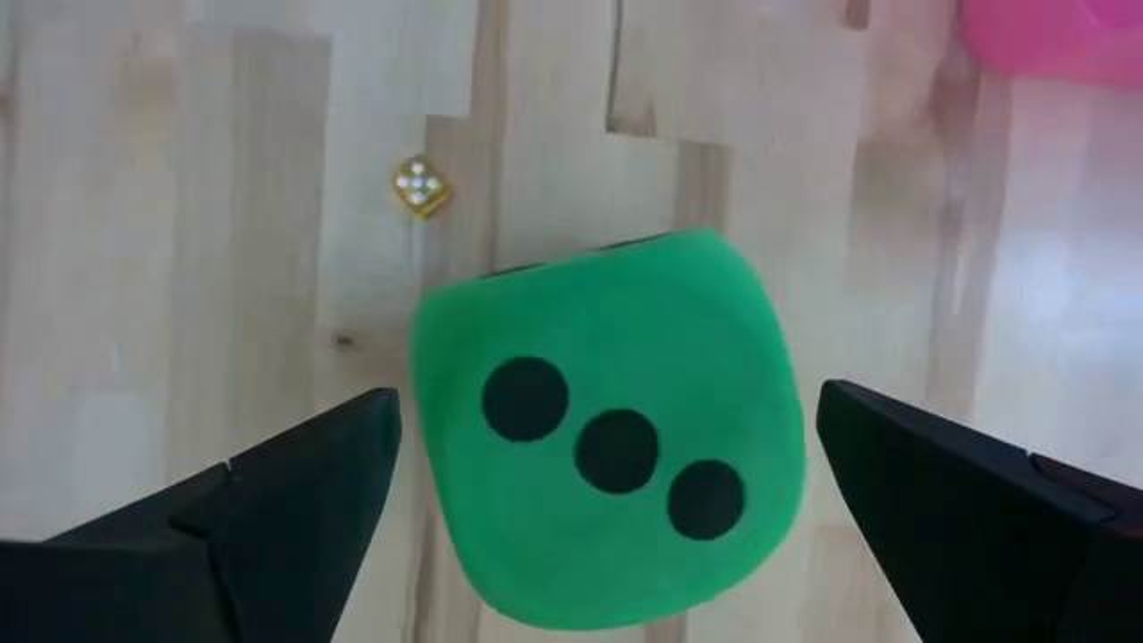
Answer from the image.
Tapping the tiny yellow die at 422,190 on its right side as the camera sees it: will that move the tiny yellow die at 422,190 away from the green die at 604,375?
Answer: yes
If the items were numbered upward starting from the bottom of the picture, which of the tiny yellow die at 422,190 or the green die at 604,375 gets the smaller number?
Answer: the green die
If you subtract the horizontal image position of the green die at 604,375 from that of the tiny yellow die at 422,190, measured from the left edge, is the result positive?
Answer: no
